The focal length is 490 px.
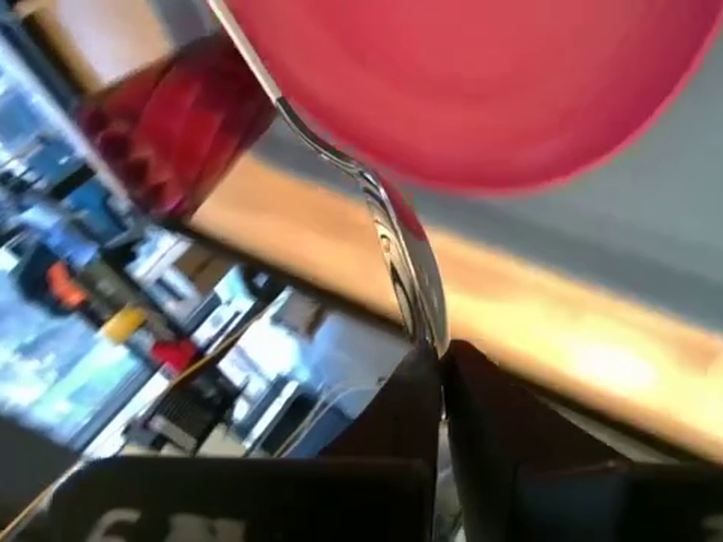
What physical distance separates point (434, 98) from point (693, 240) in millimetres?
161

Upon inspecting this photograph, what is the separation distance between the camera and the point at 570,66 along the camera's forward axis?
21.0cm

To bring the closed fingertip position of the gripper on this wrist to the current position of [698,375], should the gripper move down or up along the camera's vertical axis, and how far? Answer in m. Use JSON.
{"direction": "down", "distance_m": 0.053}

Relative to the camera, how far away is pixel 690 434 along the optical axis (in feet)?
1.245

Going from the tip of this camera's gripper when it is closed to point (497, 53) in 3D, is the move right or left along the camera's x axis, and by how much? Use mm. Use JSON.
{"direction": "right", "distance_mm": 48}

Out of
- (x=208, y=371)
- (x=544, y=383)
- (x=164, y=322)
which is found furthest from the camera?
(x=208, y=371)

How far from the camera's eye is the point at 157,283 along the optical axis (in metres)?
3.361

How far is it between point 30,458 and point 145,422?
175.7cm

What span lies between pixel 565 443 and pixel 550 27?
201 millimetres

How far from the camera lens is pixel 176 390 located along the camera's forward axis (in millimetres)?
2476

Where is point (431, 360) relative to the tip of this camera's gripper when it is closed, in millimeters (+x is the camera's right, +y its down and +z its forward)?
(-4, -4, -18)

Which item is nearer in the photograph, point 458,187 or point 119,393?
point 458,187

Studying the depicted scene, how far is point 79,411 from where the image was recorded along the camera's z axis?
372.2 centimetres

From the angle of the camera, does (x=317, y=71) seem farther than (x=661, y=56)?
Yes

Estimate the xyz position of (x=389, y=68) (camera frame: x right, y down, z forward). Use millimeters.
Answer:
(16, -115, 276)

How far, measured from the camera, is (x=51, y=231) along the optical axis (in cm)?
184.0

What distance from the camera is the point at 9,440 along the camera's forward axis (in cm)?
338.7

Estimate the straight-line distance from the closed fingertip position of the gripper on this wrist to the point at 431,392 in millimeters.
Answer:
33

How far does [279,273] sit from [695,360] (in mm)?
472

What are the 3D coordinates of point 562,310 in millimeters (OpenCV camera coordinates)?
(155, 31, 365)

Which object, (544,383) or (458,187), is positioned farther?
(544,383)

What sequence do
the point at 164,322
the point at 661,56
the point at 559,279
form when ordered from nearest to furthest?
the point at 661,56 → the point at 559,279 → the point at 164,322

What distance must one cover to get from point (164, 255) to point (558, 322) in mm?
3309

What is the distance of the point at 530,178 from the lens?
0.805ft

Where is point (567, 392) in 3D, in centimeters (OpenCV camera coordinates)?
(19.7, 11.6, 45.2)

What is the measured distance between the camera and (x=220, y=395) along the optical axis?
8.904 ft

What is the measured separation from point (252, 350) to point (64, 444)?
4.901 ft
